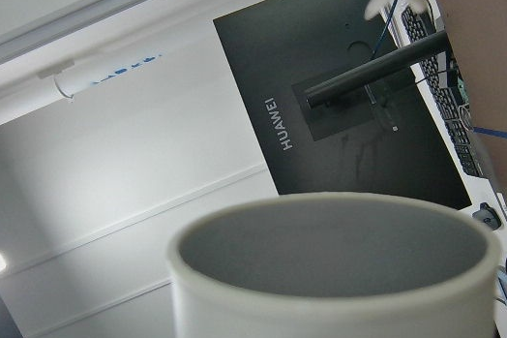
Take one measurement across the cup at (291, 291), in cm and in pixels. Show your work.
Physical size ≈ 7.4 cm
Opposite edges: (172, 291), (493, 291)
Size in pixels = 493 - 172 = 321 px
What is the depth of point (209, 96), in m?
2.573
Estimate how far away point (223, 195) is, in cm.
266.3
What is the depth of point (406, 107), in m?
0.830
